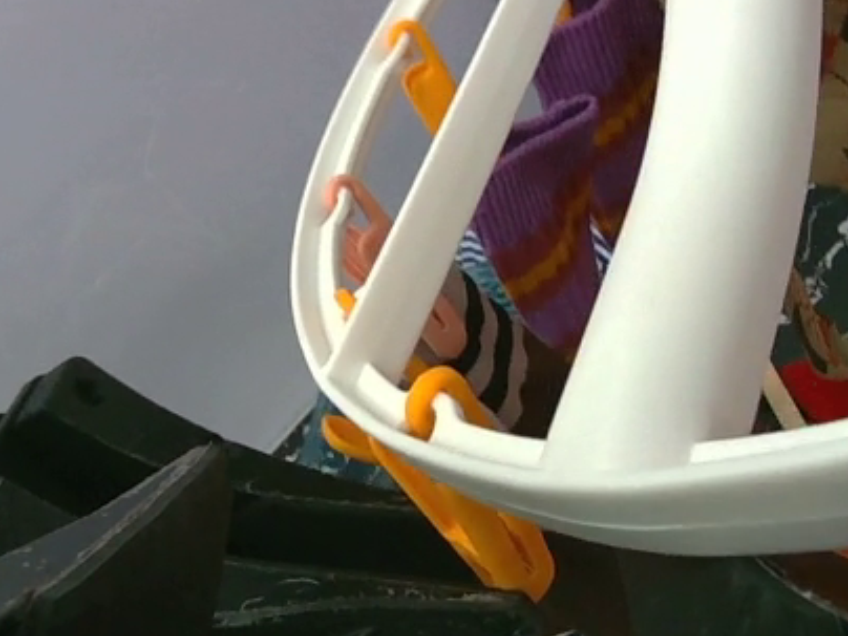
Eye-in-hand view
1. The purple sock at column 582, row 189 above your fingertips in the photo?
Yes.
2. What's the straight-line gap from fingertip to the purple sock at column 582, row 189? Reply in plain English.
About 23.1cm from the purple sock at column 582, row 189.
